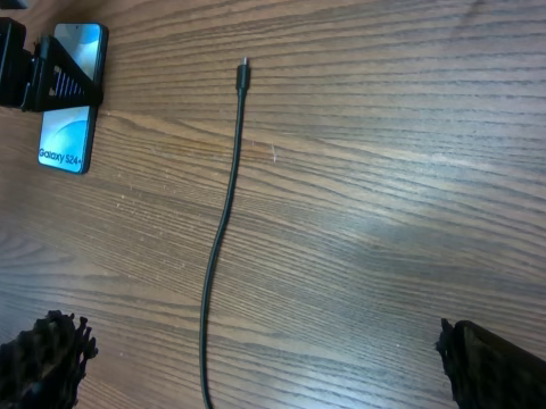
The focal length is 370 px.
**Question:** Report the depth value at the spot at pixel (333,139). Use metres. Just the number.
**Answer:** 0.288

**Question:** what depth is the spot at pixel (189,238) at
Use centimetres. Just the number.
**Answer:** 34.2

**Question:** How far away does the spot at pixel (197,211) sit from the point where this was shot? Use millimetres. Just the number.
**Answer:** 338

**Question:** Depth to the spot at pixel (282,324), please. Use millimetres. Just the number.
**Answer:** 307

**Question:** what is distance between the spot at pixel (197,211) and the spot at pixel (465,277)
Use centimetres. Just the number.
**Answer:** 22.3

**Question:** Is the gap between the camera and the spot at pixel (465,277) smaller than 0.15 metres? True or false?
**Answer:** False

